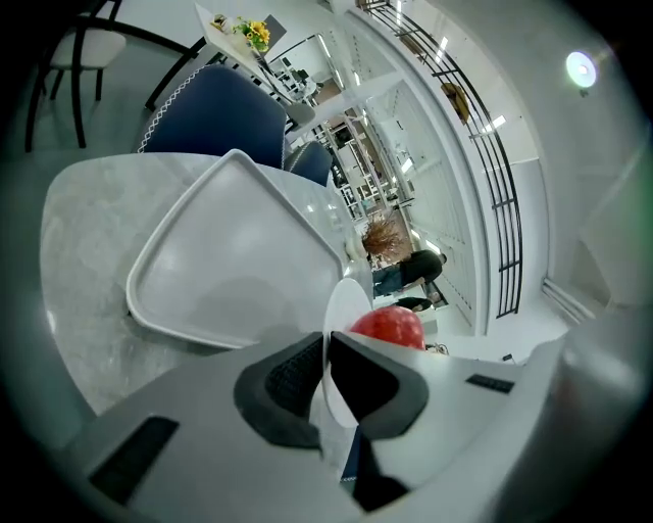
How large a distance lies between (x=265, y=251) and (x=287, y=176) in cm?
28.5

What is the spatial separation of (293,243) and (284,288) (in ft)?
0.334

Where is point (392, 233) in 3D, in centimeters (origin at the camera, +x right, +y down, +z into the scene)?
(27.1, -10.5, 58.7)

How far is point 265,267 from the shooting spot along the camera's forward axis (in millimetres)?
223

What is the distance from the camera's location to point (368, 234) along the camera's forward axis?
615mm

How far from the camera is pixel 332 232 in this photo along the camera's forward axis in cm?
60.1

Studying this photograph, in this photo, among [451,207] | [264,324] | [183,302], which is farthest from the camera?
[451,207]

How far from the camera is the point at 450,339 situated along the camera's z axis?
2.849 metres

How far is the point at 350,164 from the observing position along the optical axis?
2.343 meters

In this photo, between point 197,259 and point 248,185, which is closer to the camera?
point 197,259

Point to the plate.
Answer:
(346, 307)

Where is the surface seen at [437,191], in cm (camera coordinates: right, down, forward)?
(271.1, -164.2, 307.1)

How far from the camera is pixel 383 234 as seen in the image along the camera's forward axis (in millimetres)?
589

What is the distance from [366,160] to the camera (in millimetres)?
2287

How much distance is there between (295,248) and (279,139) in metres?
0.354

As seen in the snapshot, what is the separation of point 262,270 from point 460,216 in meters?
3.385

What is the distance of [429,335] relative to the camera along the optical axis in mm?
3279

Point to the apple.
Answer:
[388,324]

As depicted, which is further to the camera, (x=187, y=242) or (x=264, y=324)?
(x=264, y=324)
